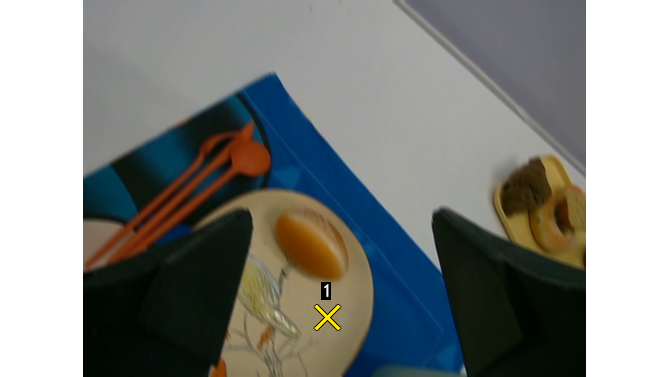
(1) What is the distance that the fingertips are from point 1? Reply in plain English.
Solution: Right now, point 1 is 218 millimeters from the gripper tips.
